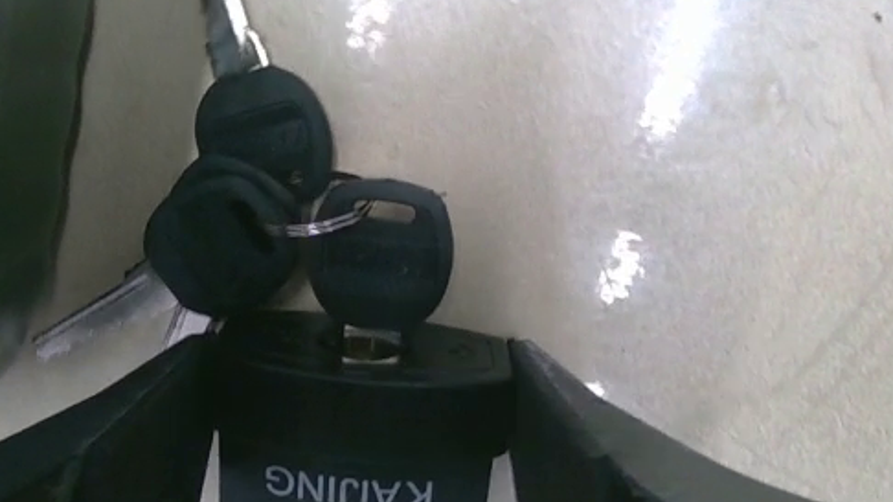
Prompt: What's the camera depth reading for the black padlock?
Response: 0.124 m

Prompt: Find the distance between the key @ (x=379, y=274) and the camera.
Response: 0.131 m

Prompt: What's the left-right separation from the fingertips to the key @ (x=379, y=274)?
Response: 0.004 m right

